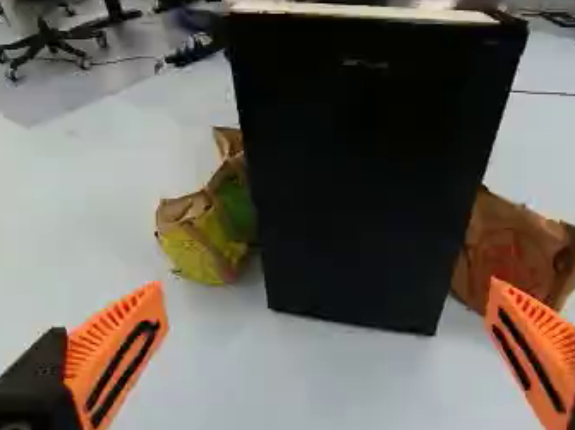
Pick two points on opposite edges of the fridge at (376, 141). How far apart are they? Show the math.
Real size ≈ 44.8 cm
Edges: (239, 121), (488, 158)
Size in pixels = √((488 - 239)² + (158 - 121)²) = 252 px
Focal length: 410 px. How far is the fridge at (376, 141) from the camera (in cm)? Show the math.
Depth = focal length × real size / size in pixels = 410 × 44.8 / 252 = 72.9 cm
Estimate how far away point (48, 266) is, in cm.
125.8
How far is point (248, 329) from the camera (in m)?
1.088
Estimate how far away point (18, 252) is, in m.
1.303
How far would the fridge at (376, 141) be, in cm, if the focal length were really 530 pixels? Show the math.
Depth = focal length × real size / size in pixels = 530 × 44.8 / 252 = 94.2 cm
